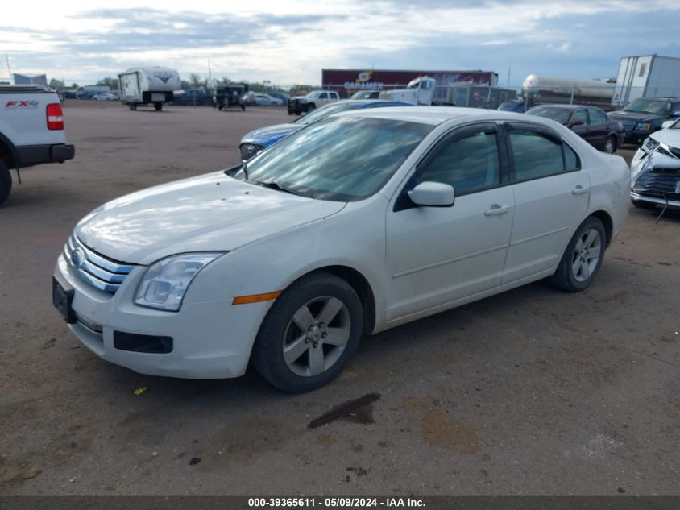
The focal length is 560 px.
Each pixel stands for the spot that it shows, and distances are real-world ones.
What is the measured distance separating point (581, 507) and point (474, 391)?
1019mm

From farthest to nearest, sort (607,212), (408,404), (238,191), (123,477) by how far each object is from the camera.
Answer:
(607,212) → (238,191) → (408,404) → (123,477)

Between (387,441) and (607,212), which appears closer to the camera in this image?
(387,441)

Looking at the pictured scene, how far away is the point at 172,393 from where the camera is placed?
3364 mm

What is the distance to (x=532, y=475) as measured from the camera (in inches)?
108

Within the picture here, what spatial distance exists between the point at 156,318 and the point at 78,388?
3.06 ft

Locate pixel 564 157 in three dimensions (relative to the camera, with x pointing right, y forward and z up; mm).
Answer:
(1941, 4850, 843)

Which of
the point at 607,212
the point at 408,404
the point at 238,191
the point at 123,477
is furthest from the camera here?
the point at 607,212

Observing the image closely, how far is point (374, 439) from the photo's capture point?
9.79 feet

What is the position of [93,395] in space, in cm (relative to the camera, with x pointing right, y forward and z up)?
(-146, 332, -83)

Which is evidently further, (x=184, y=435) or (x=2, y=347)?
(x=2, y=347)

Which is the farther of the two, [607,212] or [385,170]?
[607,212]

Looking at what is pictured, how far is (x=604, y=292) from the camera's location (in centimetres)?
533

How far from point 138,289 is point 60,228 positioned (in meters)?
4.66

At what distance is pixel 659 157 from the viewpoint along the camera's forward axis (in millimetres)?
8036

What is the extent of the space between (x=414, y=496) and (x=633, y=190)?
7492mm

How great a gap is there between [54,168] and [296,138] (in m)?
9.06

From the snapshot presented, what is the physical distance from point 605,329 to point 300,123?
7.66 m

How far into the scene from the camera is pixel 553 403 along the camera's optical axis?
3.39 m

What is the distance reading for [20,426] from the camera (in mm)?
3011

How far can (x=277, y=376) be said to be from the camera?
320 centimetres

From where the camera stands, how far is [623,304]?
5037 millimetres

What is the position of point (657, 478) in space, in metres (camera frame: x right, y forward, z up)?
(1.56, 2.75, -1.10)
